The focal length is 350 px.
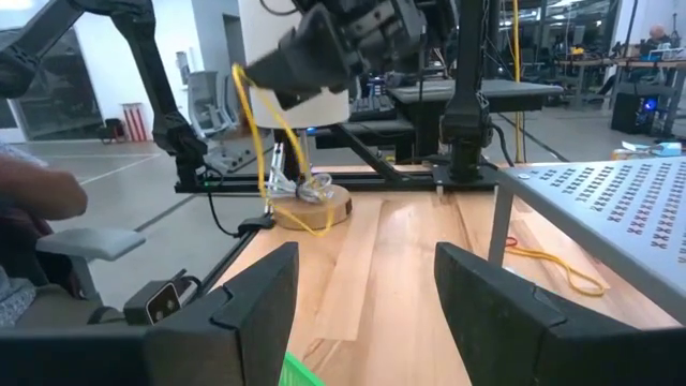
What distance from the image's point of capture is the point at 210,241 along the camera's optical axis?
2.32 metres

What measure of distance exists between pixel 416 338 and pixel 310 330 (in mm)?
107

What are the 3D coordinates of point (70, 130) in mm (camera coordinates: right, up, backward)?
(-3692, 889, -4706)

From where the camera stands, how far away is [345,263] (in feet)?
1.56

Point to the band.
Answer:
(259, 139)

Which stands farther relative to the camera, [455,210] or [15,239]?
[15,239]

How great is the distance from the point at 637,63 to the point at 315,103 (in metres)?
4.95

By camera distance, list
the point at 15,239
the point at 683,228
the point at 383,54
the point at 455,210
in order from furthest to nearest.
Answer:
the point at 15,239 → the point at 455,210 → the point at 383,54 → the point at 683,228

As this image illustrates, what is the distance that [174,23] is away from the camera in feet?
13.67

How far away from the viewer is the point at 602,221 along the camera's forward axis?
8.30 inches

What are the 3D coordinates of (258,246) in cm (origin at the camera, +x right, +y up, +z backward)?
(-12.6, -7.8, -53.6)

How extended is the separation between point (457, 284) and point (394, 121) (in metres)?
1.05

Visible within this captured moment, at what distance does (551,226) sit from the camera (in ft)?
1.74

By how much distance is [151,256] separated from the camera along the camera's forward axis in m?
2.18

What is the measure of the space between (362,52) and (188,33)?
4778 millimetres

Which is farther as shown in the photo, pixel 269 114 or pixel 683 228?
pixel 269 114

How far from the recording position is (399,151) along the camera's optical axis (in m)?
1.07

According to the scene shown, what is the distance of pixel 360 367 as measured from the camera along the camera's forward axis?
1.019ft
